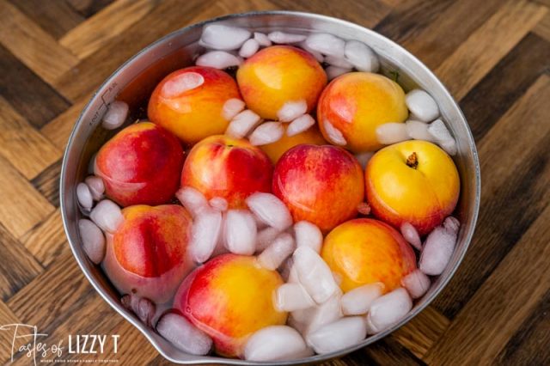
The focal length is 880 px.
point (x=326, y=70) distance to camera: 73.3 cm
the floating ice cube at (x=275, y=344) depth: 59.8 cm
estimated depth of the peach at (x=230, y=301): 60.7 cm
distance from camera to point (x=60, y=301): 71.7 cm
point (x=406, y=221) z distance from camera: 64.7 cm
